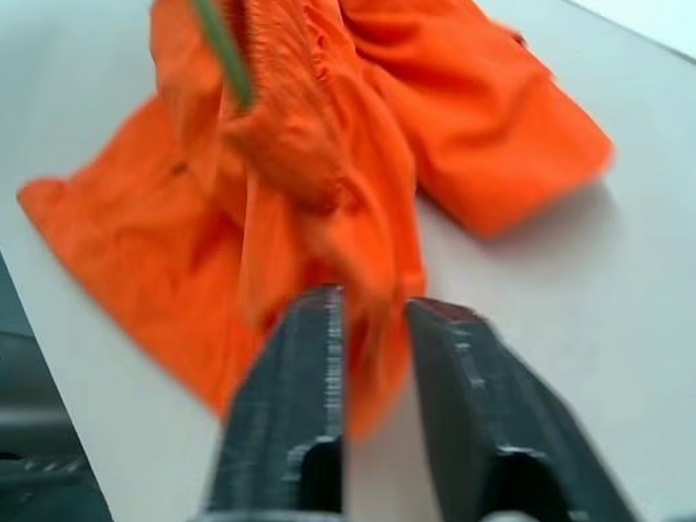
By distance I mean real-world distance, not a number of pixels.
Query: What is the direct line distance between pixel (115, 479) and pixel (175, 282)?
Result: 0.087 m.
Query: What is the direct line distance between pixel (331, 294) and pixel (55, 203)?
Result: 0.249 m.
Query: What is the direct line distance between pixel (430, 204) and pixel (337, 342)?
Result: 0.184 m.
Query: Is pixel (331, 294) more than 0.2 m from where the picture was taken? (Y/N)
Result: N.
Query: Depth to pixel (337, 342), please.
Result: 0.073 m.
